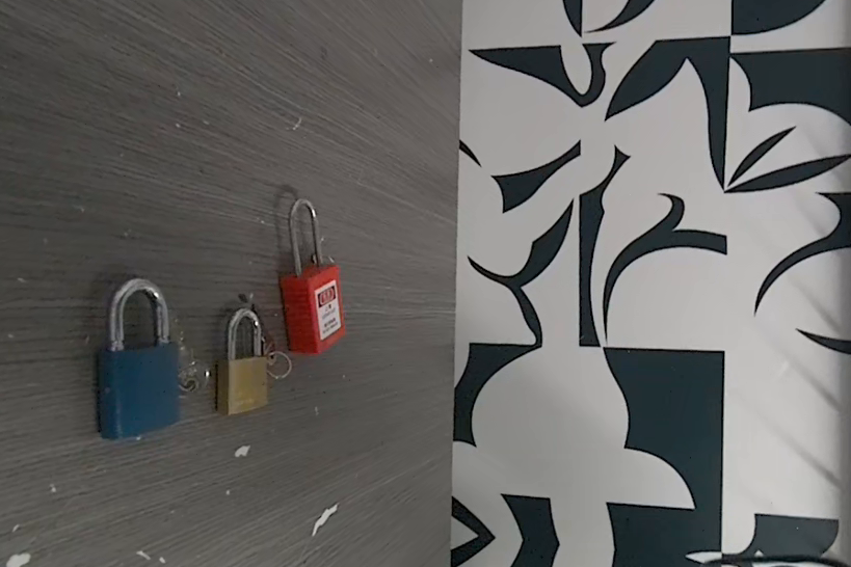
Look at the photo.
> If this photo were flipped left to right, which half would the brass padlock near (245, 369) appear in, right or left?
right
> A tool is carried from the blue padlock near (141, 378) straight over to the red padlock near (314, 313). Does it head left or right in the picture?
right
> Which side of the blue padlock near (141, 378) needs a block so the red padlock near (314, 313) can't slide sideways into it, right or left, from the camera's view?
right
